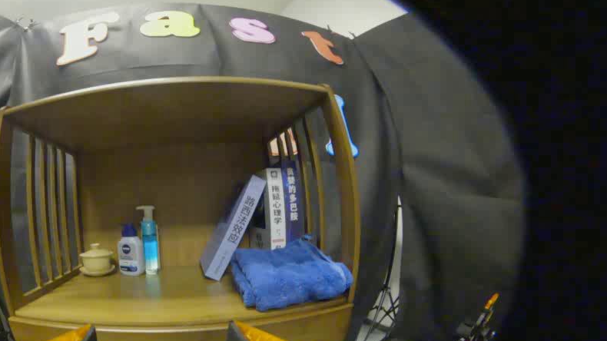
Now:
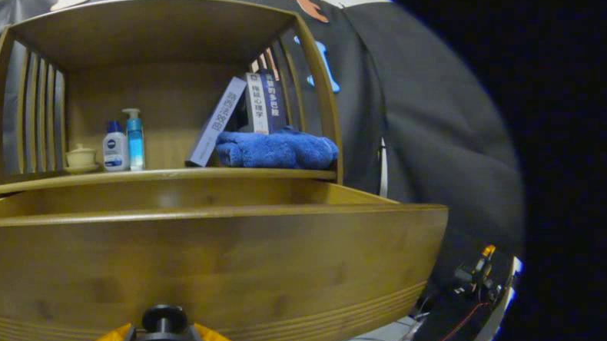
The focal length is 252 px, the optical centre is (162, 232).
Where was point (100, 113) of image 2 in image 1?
[114, 204]
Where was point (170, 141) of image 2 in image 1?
[185, 239]
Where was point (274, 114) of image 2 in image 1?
[293, 218]
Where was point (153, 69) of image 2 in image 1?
[167, 154]
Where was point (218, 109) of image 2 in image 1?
[235, 217]
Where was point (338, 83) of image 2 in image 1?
[357, 144]
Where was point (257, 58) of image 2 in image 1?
[277, 137]
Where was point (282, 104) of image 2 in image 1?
[301, 203]
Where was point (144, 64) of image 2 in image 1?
[157, 148]
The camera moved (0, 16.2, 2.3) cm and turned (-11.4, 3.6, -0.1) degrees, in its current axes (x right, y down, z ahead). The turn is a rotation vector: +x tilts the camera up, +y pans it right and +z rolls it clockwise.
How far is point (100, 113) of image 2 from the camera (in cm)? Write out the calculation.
In image 1: (114, 204)
Lens distortion: too large to triangulate
Depth by eye ≈ 62.0 cm
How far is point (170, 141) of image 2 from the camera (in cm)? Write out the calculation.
In image 1: (185, 239)
Lens distortion: too large to triangulate
Depth by eye ≈ 64.2 cm
